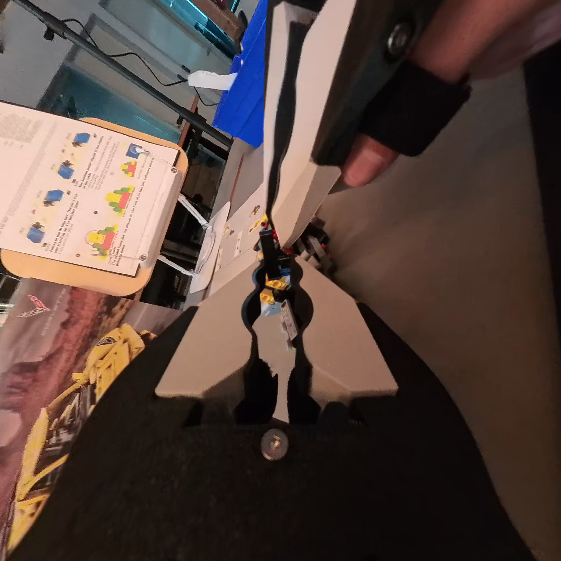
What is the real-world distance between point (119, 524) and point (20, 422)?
0.430 meters

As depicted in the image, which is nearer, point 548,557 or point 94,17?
point 548,557

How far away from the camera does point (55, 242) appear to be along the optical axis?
419 mm

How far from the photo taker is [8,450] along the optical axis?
293 millimetres

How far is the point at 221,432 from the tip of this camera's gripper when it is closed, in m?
0.113

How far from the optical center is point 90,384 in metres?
0.350

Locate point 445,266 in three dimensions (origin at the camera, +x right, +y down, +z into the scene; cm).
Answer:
(9.5, -0.8, 13.6)

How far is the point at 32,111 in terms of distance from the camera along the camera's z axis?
0.462 meters

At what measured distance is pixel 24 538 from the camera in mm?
41

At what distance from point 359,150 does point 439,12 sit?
38 mm

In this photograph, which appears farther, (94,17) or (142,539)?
(94,17)

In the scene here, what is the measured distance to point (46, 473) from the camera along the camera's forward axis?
30.5 centimetres

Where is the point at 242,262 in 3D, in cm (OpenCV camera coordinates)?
(-6.1, -3.0, 38.5)

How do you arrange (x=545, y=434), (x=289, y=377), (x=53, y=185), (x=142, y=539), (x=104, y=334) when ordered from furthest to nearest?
(x=53, y=185) → (x=104, y=334) → (x=289, y=377) → (x=545, y=434) → (x=142, y=539)

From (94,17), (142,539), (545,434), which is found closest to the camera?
(142,539)

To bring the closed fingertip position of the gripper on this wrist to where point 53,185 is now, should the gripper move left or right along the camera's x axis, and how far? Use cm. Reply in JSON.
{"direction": "left", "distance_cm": 42.2}

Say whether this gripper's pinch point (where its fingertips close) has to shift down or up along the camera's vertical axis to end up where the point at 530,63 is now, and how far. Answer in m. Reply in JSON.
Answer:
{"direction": "up", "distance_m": 0.097}

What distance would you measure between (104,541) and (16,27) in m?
5.368

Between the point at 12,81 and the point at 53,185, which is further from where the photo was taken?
the point at 12,81

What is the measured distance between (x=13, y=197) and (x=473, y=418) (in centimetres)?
68.0

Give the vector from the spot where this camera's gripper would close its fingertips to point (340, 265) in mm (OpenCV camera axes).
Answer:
(52, 1, 53)

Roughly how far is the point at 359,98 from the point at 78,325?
45.8 cm

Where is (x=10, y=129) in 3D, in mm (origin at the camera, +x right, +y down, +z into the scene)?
(-515, -288, 448)

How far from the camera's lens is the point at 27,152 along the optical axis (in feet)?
1.451

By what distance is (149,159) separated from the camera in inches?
19.07

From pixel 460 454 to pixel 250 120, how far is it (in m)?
0.547

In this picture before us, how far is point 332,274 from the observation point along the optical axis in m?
0.210
